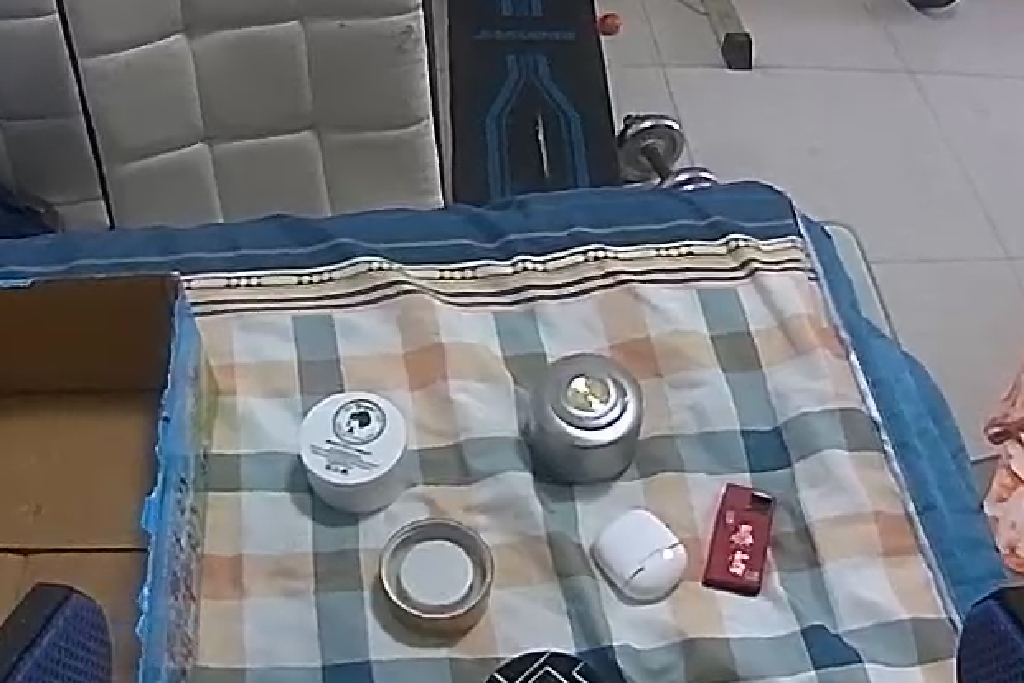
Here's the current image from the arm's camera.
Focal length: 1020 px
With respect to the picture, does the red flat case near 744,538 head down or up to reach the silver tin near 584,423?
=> up
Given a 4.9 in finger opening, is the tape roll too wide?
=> no
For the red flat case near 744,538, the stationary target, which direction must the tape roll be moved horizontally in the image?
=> right
